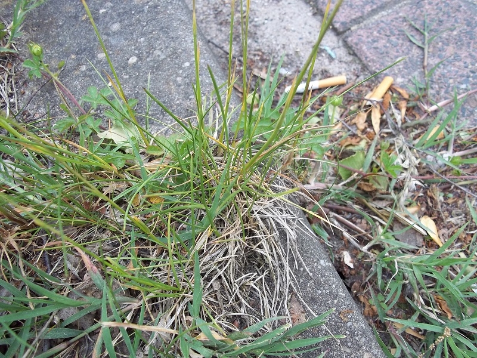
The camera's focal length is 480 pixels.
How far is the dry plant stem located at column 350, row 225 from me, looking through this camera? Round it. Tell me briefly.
I'd say 14 inches.

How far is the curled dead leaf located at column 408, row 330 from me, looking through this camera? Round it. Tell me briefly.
I'd say 13 inches.

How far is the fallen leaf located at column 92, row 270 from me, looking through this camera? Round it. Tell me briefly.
I'd say 11 inches.

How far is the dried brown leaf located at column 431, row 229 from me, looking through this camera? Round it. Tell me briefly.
I'd say 14 inches.

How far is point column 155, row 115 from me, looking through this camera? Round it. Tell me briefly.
I'd say 14 inches.

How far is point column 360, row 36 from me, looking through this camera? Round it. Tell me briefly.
I'd say 17 inches.

